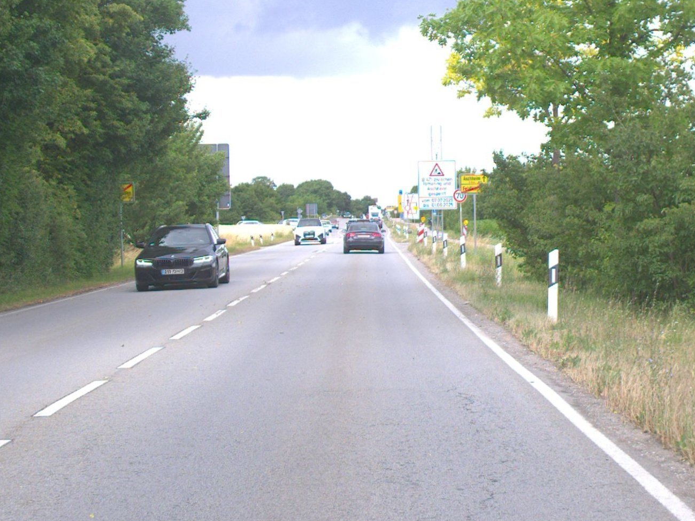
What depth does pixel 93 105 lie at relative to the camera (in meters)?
38.8

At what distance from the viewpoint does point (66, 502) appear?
9.79 m

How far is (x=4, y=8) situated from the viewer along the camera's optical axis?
2818 cm

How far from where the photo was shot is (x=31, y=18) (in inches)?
1329

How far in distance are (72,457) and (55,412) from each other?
283 centimetres

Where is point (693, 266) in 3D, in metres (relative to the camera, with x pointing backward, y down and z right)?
(-23.98, 0.08, 4.53)

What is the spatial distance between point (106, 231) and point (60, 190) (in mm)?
7925

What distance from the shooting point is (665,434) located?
40.3 feet

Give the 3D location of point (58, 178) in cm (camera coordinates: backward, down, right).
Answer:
(-4393, -195, -692)

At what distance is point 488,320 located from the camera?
26.7 metres

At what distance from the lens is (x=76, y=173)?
4618 cm

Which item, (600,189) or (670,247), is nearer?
(670,247)

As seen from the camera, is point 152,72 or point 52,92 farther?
point 152,72

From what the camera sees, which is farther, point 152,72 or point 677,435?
point 152,72

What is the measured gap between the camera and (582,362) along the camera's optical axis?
17696 millimetres

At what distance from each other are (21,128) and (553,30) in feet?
46.8

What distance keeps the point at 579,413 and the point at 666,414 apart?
5.34 feet

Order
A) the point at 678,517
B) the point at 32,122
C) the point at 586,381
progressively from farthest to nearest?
the point at 32,122 → the point at 586,381 → the point at 678,517

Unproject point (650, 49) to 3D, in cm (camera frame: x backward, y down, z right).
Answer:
(-2748, -315, 456)

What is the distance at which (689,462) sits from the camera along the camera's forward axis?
11230 mm

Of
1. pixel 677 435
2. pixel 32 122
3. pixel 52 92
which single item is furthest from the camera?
pixel 32 122

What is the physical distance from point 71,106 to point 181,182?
98.2 ft

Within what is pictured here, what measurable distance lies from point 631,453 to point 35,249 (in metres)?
30.7
